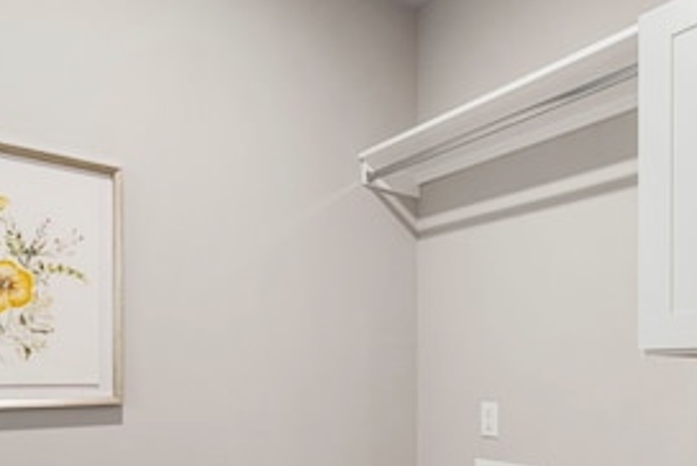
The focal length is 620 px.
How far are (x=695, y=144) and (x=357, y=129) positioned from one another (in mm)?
1390

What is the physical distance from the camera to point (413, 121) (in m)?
2.65

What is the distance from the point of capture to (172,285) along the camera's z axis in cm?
196

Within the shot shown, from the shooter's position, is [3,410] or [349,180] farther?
[349,180]

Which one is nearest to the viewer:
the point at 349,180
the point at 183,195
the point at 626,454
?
the point at 626,454

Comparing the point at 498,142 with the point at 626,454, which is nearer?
the point at 626,454

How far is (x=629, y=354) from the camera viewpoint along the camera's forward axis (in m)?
1.68

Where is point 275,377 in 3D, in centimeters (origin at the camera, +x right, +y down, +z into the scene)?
(-23, 50, 210)

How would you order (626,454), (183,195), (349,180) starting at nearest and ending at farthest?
(626,454) < (183,195) < (349,180)

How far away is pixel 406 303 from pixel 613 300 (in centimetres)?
90

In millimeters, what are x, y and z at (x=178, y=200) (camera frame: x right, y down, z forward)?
(-492, -77, 2014)

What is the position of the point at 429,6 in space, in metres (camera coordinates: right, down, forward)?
(0.36, -0.90, 2.68)

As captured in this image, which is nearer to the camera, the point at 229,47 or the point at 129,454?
the point at 129,454

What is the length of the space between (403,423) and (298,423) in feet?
1.53

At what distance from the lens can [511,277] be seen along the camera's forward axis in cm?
210

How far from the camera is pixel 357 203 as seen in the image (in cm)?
241

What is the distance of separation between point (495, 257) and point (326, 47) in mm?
993

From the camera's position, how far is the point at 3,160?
1748mm

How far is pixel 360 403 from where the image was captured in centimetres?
228

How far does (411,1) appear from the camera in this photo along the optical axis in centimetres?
268

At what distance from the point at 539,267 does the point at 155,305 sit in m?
1.20

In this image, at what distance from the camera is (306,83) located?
2.36m

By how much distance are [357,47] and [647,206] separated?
4.83 ft
